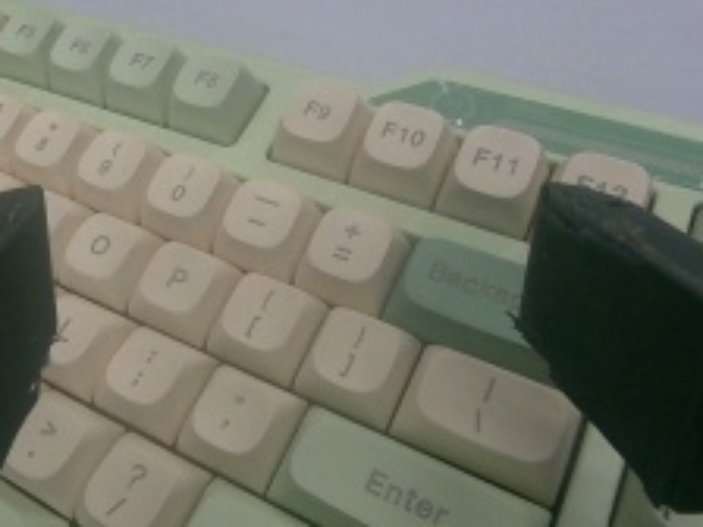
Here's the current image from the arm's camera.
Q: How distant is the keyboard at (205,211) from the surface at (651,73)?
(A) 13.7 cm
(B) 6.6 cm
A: (A) 13.7 cm
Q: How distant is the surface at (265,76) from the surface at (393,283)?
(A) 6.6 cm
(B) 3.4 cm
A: (A) 6.6 cm
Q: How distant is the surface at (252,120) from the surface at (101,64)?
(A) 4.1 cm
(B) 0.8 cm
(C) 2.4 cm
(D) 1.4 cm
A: (A) 4.1 cm
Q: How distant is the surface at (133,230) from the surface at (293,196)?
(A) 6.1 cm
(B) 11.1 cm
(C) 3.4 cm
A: (C) 3.4 cm
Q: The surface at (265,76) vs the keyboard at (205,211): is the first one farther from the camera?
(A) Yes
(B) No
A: (A) Yes
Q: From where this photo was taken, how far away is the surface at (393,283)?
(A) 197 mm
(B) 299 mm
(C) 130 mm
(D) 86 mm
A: (C) 130 mm
